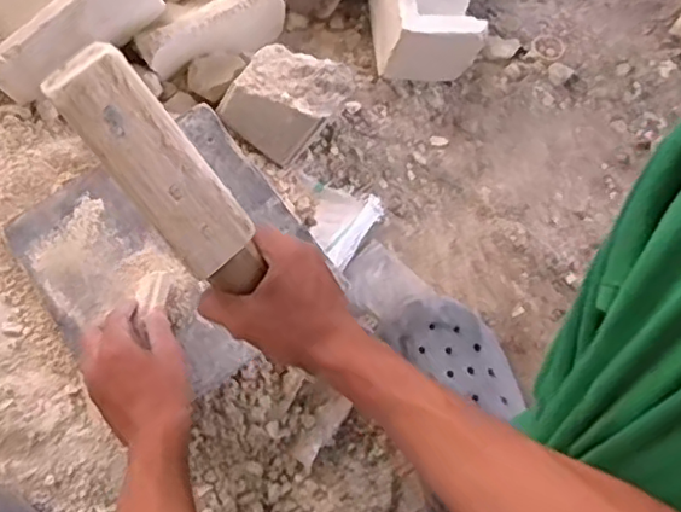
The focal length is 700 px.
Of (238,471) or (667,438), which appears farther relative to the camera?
(238,471)

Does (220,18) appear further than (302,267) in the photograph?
Yes

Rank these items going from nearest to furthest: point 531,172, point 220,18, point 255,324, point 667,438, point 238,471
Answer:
point 667,438, point 255,324, point 238,471, point 220,18, point 531,172

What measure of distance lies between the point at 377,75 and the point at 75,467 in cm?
54.2

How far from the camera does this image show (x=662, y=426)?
392mm

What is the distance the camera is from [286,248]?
0.470 meters

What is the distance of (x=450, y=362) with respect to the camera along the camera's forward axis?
67.5 centimetres

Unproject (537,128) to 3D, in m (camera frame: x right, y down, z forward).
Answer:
(0.223, -0.150, 0.850)

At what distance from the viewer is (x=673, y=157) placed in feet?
1.307

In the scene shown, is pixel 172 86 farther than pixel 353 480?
Yes

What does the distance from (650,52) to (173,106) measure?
1.852 feet

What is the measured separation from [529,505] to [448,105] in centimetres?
54.9

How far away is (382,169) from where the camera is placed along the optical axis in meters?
0.808

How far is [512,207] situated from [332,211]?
20.3 cm

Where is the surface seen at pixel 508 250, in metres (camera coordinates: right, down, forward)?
(0.175, -0.009, 0.792)

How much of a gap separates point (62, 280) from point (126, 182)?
0.989ft

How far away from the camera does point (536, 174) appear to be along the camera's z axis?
0.833 m

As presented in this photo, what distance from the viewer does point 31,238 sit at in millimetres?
634

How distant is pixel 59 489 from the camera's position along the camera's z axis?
60.3 centimetres

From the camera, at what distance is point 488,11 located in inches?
35.13

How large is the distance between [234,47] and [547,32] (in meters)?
0.381

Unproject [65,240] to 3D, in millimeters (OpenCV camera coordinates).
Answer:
(-262, -14, 640)

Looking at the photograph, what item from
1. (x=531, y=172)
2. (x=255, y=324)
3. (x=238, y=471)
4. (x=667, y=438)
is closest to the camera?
(x=667, y=438)
